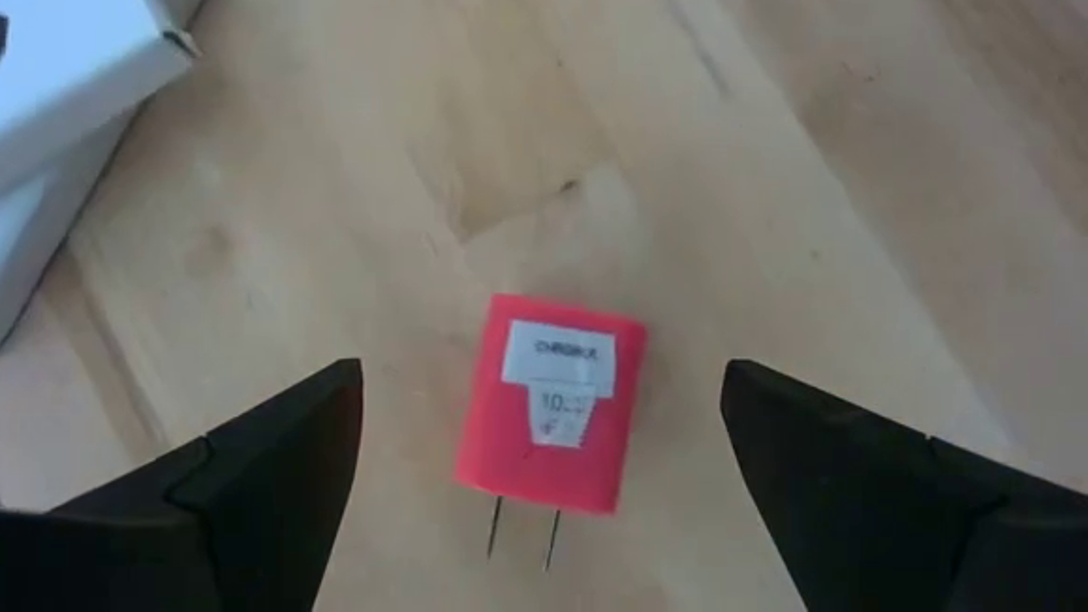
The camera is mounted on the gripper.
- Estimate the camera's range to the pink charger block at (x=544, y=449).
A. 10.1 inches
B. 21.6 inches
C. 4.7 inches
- C
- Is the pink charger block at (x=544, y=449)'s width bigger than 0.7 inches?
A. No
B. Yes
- B
